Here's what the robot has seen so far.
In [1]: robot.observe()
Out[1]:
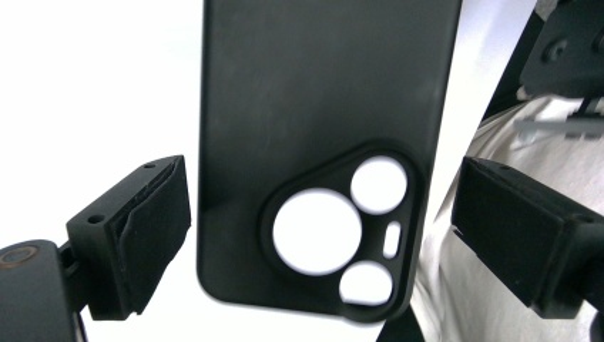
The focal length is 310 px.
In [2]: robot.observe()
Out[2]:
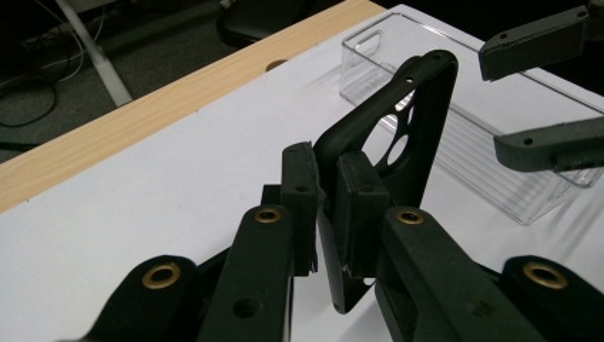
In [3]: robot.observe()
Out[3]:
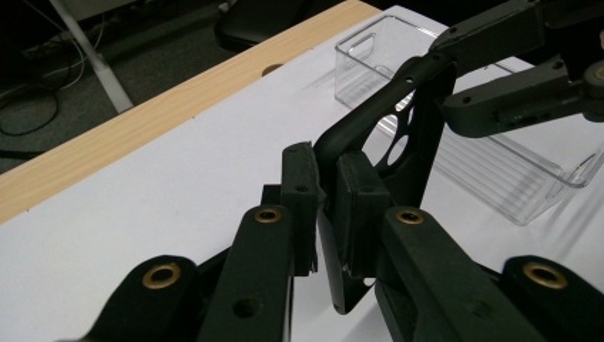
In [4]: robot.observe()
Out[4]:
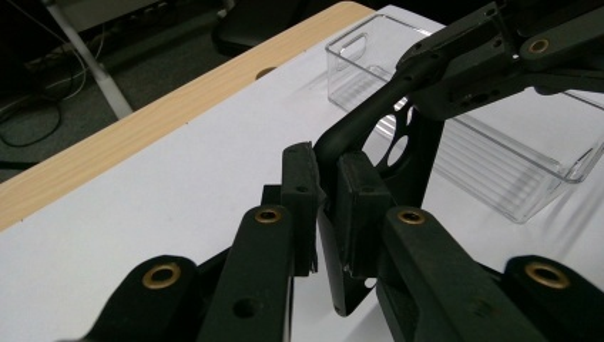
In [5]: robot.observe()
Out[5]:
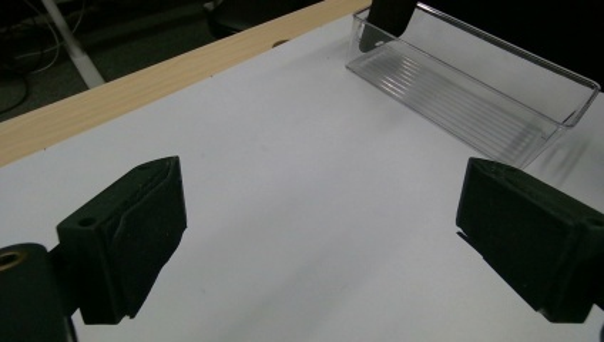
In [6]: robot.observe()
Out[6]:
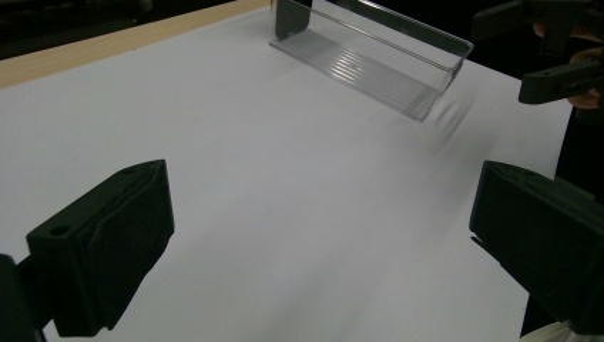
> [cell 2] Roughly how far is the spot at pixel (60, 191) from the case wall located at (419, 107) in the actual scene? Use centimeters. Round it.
The segment joining the spot at pixel (60, 191) and the case wall located at (419, 107) has a length of 37 centimeters.
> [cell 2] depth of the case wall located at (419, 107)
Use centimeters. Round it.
The distance between the lens and the case wall located at (419, 107) is 13 centimeters.
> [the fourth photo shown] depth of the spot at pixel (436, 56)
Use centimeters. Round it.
Seen from the camera, the spot at pixel (436, 56) lies at a depth of 12 centimeters.
